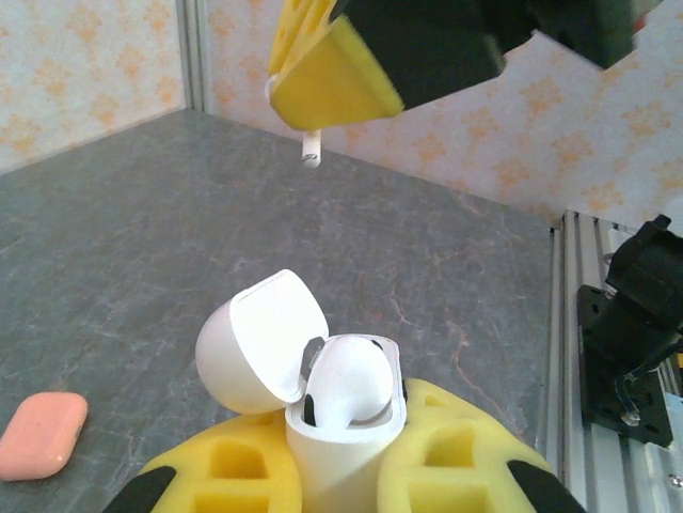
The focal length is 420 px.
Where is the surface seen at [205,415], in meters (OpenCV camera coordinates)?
(-0.102, 0.123, 0.325)

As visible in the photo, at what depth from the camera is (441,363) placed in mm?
395

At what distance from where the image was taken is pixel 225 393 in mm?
69

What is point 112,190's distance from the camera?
560 mm

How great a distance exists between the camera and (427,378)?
1.244 feet

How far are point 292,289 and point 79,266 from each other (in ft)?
1.38

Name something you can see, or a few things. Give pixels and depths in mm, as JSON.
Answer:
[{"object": "white charging case", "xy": [339, 444], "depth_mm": 64}]

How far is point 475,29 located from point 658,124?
0.63 metres

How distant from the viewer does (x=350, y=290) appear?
0.46 meters

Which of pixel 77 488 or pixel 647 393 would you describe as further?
pixel 647 393

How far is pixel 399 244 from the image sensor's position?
0.54 metres

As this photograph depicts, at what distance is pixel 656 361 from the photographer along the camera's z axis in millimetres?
390

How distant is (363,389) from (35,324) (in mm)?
408

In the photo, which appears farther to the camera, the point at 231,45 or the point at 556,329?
the point at 231,45

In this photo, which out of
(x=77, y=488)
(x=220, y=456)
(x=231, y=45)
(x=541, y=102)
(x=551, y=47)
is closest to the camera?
(x=220, y=456)

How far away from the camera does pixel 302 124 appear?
0.14 meters

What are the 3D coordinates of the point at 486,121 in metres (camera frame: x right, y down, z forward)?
(0.239, -0.217, 0.665)

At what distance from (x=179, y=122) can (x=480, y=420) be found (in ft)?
2.67
